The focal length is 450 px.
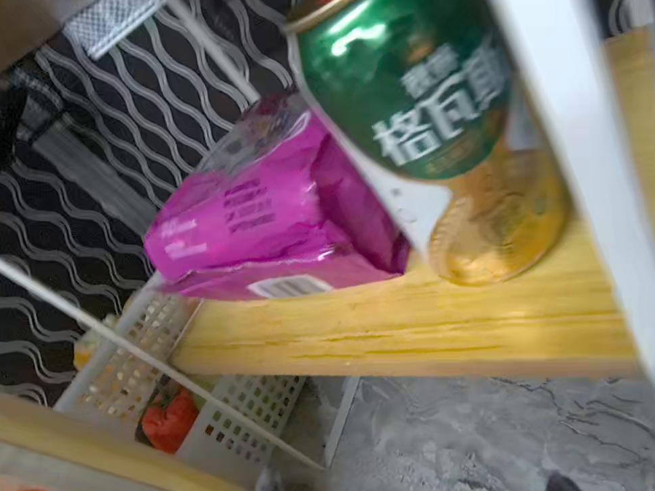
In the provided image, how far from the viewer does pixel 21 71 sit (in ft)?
2.206

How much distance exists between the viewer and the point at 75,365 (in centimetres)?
72.3

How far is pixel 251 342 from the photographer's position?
268mm

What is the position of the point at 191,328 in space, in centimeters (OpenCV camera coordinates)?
(-8.6, 5.1, 32.4)

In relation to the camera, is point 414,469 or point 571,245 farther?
point 414,469

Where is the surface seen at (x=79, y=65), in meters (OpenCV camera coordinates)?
(-0.326, -0.231, 0.694)

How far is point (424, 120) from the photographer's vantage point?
0.131 metres

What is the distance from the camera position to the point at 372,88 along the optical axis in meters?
0.129

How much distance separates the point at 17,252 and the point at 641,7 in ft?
2.692

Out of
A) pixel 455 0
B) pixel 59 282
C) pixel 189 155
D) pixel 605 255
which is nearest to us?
pixel 605 255

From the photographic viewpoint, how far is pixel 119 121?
0.747 meters

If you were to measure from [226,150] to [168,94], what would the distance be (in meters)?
0.415

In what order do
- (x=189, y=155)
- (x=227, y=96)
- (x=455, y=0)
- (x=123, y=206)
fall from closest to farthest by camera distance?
1. (x=455, y=0)
2. (x=227, y=96)
3. (x=189, y=155)
4. (x=123, y=206)

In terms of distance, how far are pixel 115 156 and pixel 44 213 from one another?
127mm

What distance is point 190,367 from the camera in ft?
0.969

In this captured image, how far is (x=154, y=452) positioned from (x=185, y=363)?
0.049 meters

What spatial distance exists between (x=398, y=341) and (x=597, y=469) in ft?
0.555

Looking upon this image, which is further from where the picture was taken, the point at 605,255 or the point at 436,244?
the point at 436,244

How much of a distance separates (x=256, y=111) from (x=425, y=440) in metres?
0.257

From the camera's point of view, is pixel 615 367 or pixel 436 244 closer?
pixel 615 367

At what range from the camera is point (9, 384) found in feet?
2.373

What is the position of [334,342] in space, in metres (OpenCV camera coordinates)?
(0.005, 0.044, 0.223)

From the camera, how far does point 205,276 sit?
0.251 m
